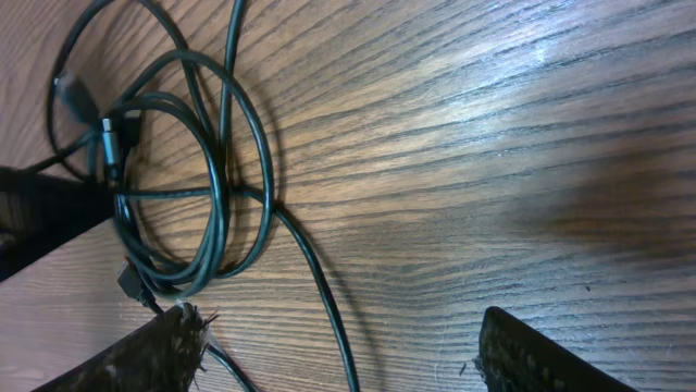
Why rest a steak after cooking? So it keeps its juices.
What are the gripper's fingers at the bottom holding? Nothing.
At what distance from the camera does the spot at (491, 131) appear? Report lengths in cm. The spot at (491, 131) sits about 11.7 cm away.
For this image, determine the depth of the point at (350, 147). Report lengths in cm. Looks like 14.5 cm.
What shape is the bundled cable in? It is coiled into loose, overlapping loops.
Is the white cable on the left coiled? It's coiled, but it's black, not white.
